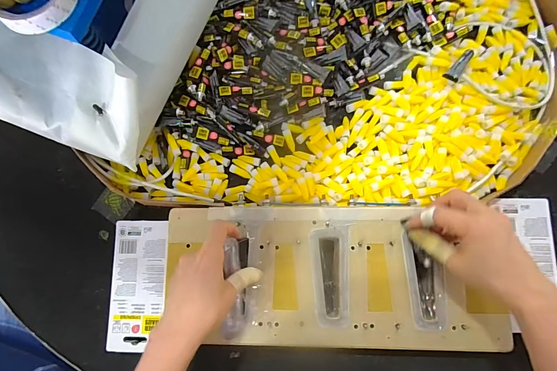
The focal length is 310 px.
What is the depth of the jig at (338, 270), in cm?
36.7
